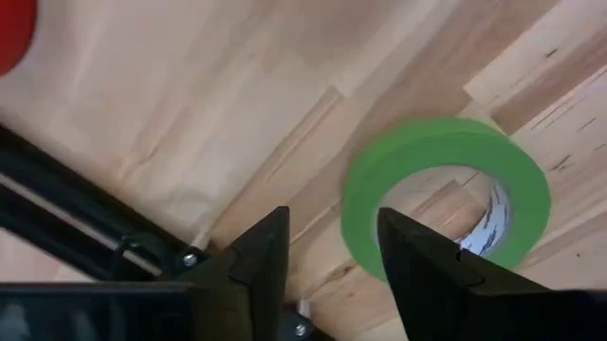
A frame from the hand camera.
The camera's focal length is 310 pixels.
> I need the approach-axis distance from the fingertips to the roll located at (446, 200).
About 3.9 inches.
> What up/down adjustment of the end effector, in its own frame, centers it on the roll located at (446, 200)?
Go 1.4 inches down.
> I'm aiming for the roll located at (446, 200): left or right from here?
My answer: right.
